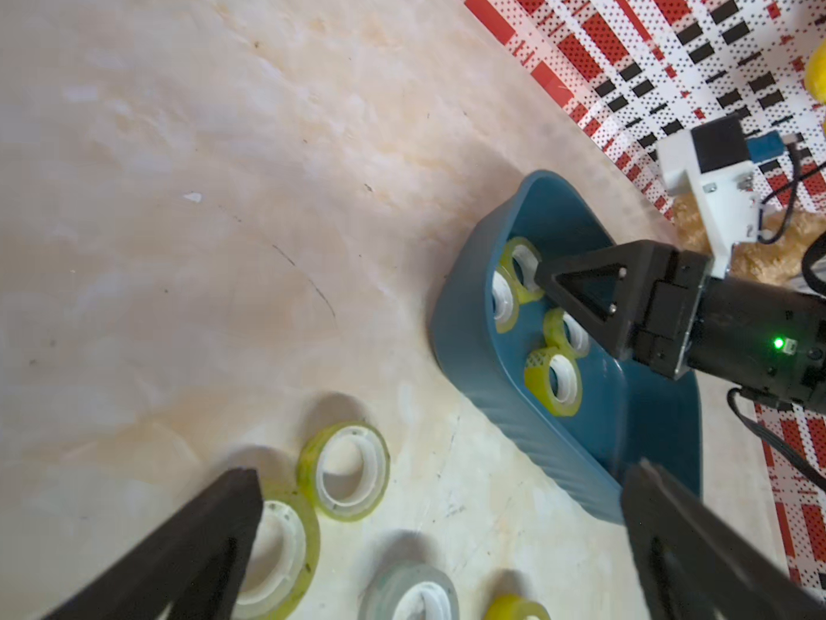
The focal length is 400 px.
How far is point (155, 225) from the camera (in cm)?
17.3
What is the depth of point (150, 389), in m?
0.156
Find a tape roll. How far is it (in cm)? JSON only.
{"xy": [350, 506], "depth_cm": 17.9}
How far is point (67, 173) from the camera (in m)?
0.159
